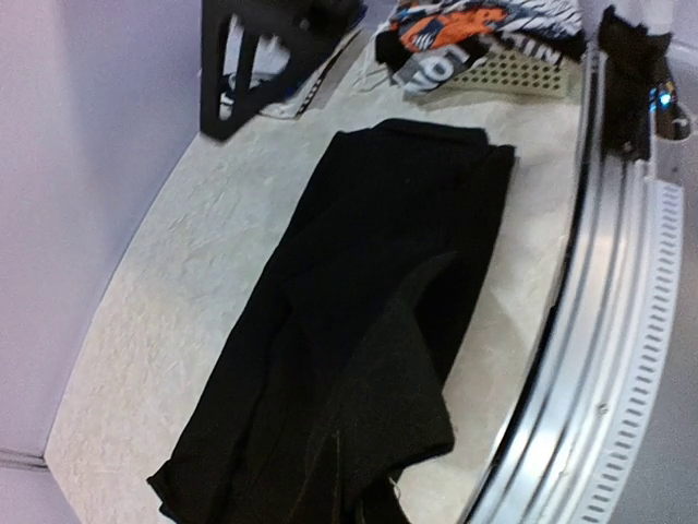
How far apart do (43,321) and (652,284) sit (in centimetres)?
93.6

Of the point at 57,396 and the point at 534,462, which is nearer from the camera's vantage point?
the point at 534,462

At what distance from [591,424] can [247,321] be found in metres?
0.409

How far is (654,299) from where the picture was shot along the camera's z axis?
292mm

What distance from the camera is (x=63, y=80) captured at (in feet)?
1.516

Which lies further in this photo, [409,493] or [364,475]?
[409,493]

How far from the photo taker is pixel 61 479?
0.483 m

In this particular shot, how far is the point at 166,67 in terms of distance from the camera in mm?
624

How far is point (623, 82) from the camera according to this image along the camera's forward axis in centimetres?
35.2

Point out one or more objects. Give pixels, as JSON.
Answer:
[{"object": "black cloth", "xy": [393, 438]}]

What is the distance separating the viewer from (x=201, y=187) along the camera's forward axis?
2.065 feet

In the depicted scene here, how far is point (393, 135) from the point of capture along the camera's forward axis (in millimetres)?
494

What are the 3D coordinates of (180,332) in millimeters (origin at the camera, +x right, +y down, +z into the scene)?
(-246, 113, 507)

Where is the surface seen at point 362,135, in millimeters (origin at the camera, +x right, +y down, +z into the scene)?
(23, -173, 515)

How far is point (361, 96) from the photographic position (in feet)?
1.877

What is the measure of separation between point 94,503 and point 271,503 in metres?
0.393

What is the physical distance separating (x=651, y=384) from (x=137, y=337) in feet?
2.295

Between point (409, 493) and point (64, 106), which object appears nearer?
point (409, 493)
